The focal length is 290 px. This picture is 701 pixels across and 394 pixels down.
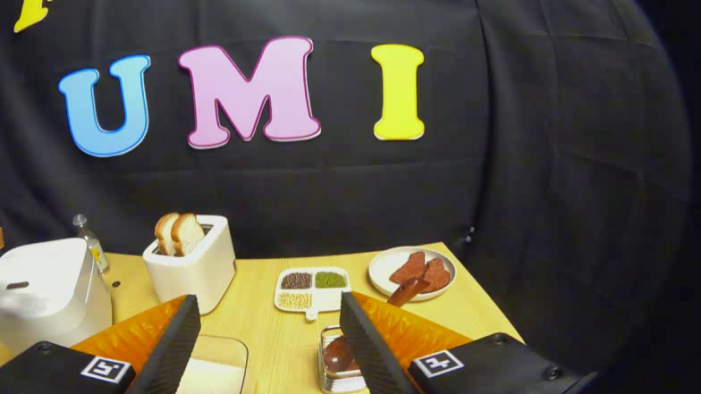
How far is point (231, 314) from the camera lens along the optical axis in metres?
0.508

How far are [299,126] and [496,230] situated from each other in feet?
2.636

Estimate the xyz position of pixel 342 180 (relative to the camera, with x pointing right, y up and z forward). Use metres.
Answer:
(-0.023, 0.052, 0.828)

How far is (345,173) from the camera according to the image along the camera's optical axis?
2.703 ft

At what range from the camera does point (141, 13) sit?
47.6 centimetres

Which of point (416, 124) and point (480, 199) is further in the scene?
point (480, 199)

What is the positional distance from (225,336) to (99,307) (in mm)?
244

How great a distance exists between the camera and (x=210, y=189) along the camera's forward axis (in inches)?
28.77

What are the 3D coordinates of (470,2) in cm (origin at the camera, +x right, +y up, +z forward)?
(55.3, 80.0, 79.8)

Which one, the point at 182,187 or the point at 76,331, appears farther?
the point at 182,187

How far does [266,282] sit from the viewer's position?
62.5cm

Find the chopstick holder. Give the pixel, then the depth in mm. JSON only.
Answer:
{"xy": [338, 362], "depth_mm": 343}

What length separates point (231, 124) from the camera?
689 millimetres

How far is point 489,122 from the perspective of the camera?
0.944 m

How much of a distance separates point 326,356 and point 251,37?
819 mm

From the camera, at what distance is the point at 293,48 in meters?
0.667

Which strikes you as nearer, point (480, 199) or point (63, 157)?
point (63, 157)

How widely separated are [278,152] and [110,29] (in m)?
0.664

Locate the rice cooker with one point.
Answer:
(41, 295)
